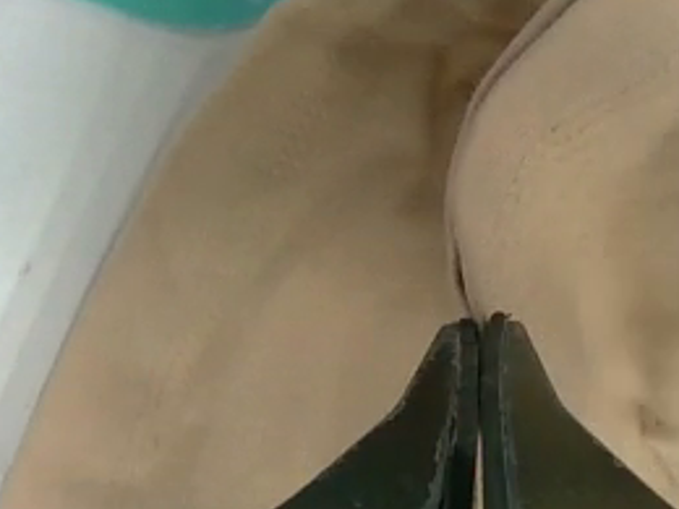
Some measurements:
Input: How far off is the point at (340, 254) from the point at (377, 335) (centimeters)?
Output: ~1.6 cm
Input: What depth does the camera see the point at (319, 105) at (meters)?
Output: ~0.177 m
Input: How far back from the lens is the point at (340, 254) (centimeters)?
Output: ~18.6 cm
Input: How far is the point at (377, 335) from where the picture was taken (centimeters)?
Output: ~18.6 cm
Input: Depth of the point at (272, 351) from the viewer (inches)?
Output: ~7.3 in
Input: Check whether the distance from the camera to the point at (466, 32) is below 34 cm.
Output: Yes
